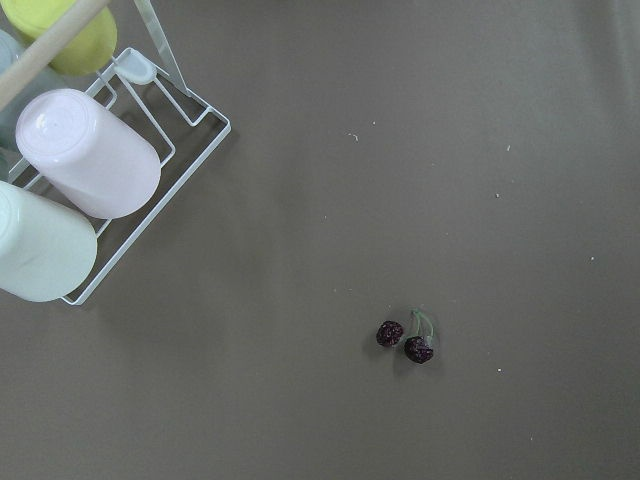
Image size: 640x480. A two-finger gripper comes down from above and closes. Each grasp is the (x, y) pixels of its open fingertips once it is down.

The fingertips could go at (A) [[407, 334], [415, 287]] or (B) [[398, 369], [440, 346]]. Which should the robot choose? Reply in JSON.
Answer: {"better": "B", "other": "finger_hits_object"}

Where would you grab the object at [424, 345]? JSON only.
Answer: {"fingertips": [[412, 373], [418, 324]]}

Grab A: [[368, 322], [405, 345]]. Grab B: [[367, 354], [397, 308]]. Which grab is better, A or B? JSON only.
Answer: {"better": "B", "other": "blocked"}

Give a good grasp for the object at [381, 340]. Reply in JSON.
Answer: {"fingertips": [[387, 355], [391, 312]]}

